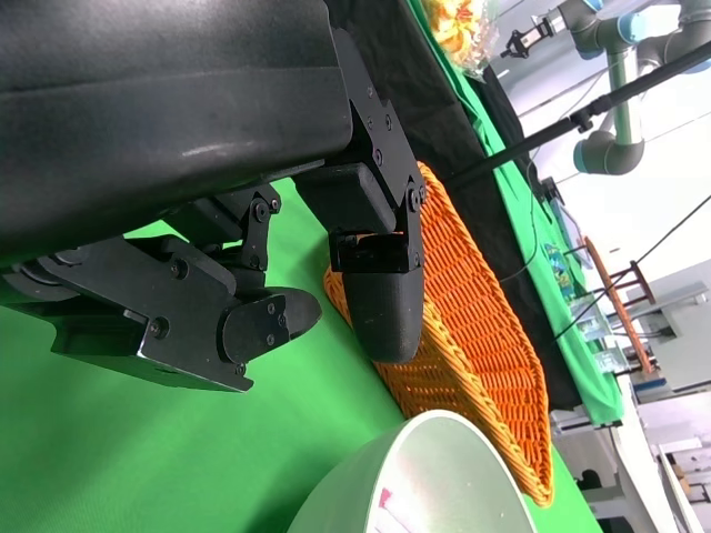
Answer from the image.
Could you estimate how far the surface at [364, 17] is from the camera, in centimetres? About 74.3 centimetres.
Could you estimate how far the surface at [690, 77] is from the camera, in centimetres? About 149.5 centimetres.
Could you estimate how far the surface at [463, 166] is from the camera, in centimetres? About 85.0 centimetres.
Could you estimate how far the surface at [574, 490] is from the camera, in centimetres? About 69.1 centimetres.
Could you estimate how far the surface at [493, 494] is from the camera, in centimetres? About 30.2 centimetres.
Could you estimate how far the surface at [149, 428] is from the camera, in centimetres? About 20.0 centimetres.
